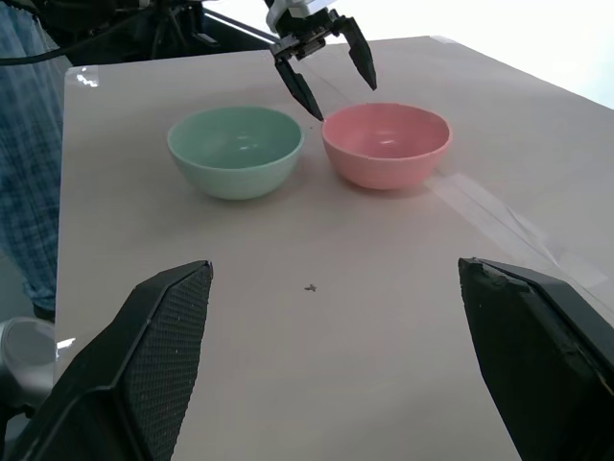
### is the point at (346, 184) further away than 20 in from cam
No.

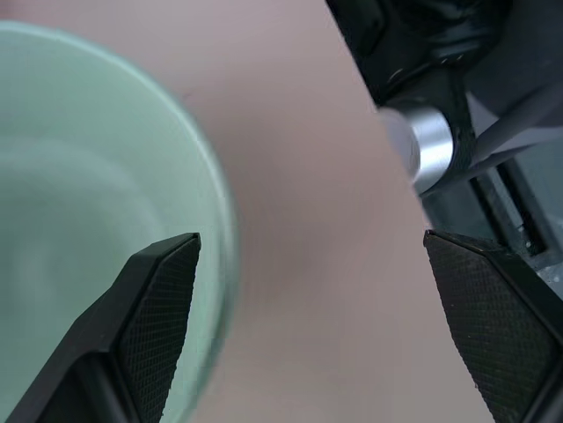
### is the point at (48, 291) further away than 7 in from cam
No.

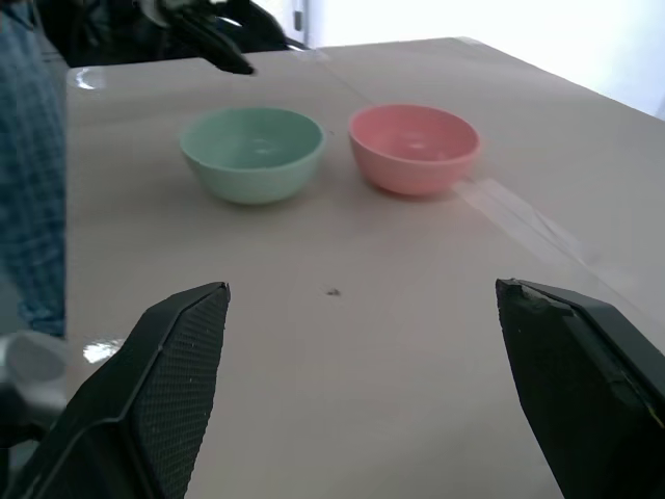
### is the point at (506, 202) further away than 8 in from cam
Yes.

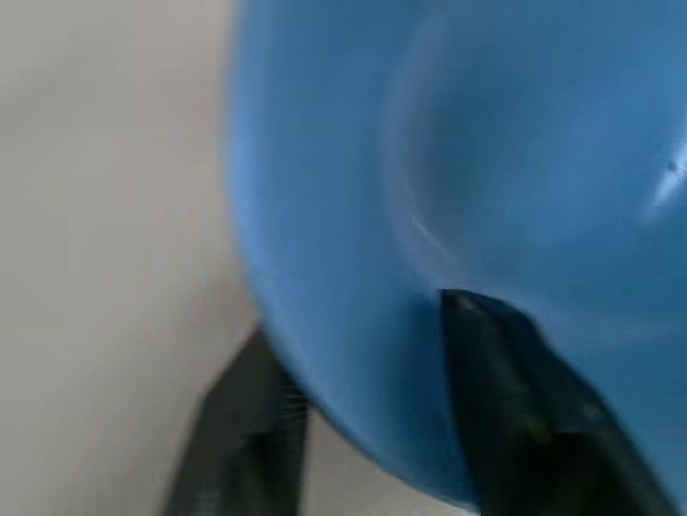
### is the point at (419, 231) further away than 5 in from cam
No.

